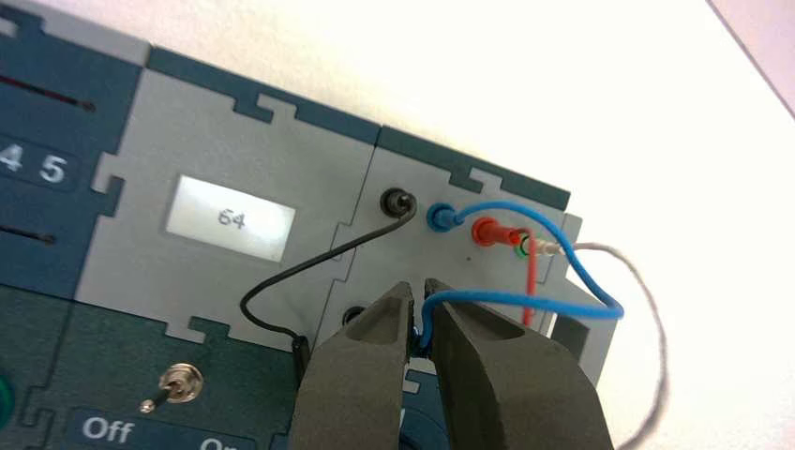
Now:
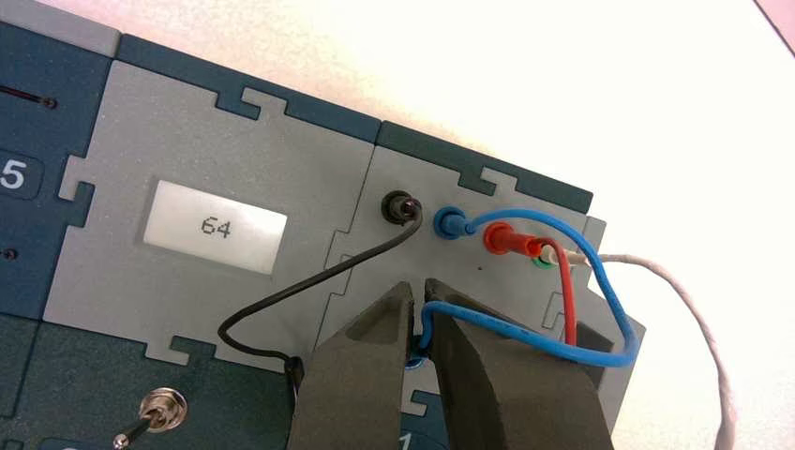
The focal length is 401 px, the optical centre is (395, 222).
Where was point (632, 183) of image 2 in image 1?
[611, 186]
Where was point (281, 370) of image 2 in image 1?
[289, 349]
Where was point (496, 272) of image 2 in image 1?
[483, 262]
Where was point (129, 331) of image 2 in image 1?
[152, 311]
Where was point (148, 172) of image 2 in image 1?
[173, 168]
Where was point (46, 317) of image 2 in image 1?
[78, 297]
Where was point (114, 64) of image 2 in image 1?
[145, 72]
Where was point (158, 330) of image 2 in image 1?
[178, 311]
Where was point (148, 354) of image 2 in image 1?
[168, 333]
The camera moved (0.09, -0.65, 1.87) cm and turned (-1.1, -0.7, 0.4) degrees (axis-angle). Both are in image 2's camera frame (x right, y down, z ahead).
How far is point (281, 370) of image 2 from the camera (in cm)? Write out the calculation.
Match in image 1: (289, 349)
Lens distortion: small
Without the rotation = (289, 349) rotated by (1.1, 0.7, -0.4) degrees = (296, 341)
Shift in y = 341 - 370 = -29 px
Pixels from centre = 341 - 222 = 119 px
Depth = (focal length * move down - pixels from centre * move ahead) / shift = (401 * (-0.65) - 119 * 1.87) / (-29) = (-260.65 - 222.53) / (-29) = -483.18 / (-29) = 16.7 cm
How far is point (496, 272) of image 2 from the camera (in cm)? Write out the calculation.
Match in image 1: (483, 262)
Lens distortion: small
Without the rotation = (483, 262) rotated by (1.1, 0.7, -0.4) degrees = (488, 254)
Shift in y = 254 - 272 = -18 px
Pixels from centre = 254 - 222 = 32 px
Depth = (focal length * move down - pixels from centre * move ahead) / shift = (401 * (-0.65) - 32 * 1.87) / (-18) = (-260.65 - 59.84) / (-18) = -320.49 / (-18) = 17.8 cm
